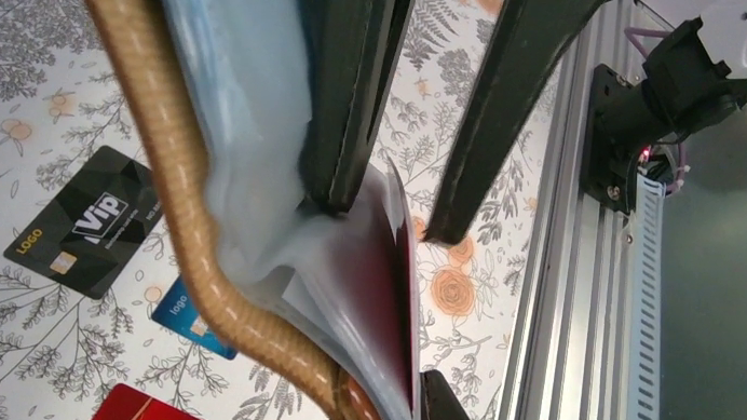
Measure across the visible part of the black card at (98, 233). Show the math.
Physical span ≈ 5.4 cm
Endpoints: (57, 196), (128, 259)
Span in pixels = √((128 - 57)² + (259 - 196)²) = 95 px
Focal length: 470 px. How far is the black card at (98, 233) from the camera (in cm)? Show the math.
Depth = focal length × physical span / span in pixels = 470 × 5.4 / 95 = 26.7 cm
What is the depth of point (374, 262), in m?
0.078
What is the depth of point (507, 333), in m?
0.375
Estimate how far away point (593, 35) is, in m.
0.603
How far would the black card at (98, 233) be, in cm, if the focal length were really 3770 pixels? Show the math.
Depth = focal length × physical span / span in pixels = 3770 × 5.4 / 95 = 214.3 cm
